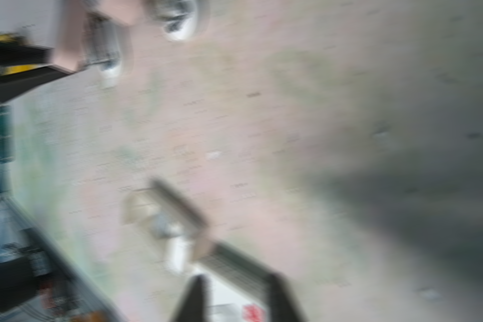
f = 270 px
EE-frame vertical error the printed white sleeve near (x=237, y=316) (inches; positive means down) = 2
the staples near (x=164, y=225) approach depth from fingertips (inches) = 3
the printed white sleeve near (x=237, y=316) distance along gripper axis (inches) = 1
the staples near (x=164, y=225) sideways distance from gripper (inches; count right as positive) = -2
